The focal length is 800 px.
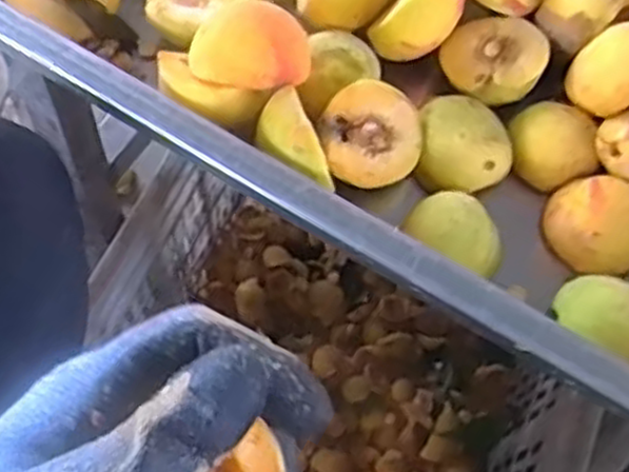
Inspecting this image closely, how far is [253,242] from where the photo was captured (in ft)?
2.67

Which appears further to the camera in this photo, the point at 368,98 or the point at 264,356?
the point at 368,98

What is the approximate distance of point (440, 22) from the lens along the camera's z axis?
468 millimetres

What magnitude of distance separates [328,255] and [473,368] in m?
0.19

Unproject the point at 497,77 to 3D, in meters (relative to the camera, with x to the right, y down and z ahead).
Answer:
(0.108, -0.093, 0.478)

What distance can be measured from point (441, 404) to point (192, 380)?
0.59 m

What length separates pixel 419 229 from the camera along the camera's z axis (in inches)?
17.75

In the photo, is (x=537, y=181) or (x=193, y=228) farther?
(x=193, y=228)

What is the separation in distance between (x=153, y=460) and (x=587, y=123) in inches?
13.59

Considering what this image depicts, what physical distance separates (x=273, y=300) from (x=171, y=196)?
0.21m

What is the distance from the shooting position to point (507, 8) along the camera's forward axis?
18.71 inches

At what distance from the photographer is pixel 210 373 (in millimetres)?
214

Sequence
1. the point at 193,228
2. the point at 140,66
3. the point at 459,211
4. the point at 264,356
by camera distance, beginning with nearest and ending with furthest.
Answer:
the point at 264,356 → the point at 459,211 → the point at 140,66 → the point at 193,228

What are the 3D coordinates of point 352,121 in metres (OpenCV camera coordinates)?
(0.021, -0.065, 0.455)

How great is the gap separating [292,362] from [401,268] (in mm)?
181

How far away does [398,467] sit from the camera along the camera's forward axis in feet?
2.50

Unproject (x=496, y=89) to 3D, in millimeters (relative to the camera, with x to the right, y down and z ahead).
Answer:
(107, -87, 480)

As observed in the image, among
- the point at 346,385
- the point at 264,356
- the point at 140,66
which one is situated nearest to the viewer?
the point at 264,356

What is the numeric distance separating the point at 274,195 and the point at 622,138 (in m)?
0.20

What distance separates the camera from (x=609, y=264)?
1.485 feet

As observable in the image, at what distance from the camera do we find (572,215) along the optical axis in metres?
0.45

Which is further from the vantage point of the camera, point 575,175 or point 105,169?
point 105,169

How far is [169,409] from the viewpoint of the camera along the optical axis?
21.3 centimetres
